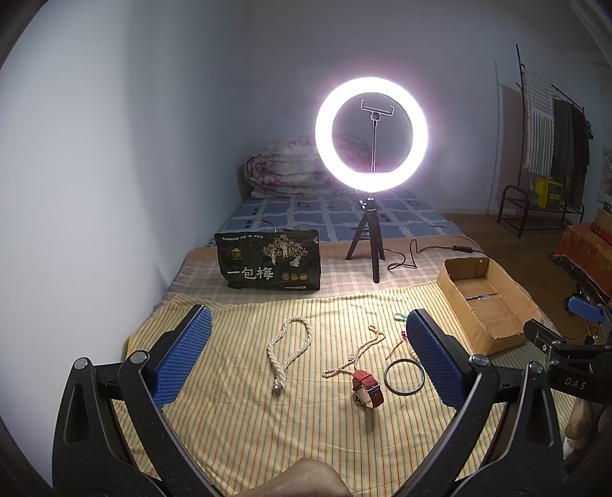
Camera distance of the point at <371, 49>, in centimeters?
126.7 cm
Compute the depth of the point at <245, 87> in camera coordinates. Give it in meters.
1.276 m
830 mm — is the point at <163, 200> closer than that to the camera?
yes
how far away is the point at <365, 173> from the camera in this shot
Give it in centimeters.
49.7 cm
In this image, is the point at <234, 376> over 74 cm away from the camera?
no
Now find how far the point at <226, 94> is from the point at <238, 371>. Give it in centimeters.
118.1 cm
